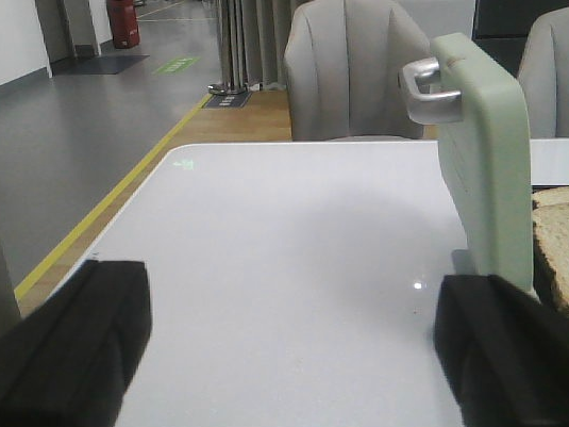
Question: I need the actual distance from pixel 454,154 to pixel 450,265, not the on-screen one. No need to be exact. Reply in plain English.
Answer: I'd say 16cm.

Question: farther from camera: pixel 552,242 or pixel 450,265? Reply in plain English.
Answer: Pixel 450,265 is deeper.

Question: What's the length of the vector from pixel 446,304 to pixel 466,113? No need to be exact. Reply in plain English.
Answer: 29cm

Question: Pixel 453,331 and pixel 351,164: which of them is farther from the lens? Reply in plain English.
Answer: My answer is pixel 351,164.

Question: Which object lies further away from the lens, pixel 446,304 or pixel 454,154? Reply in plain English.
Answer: pixel 454,154

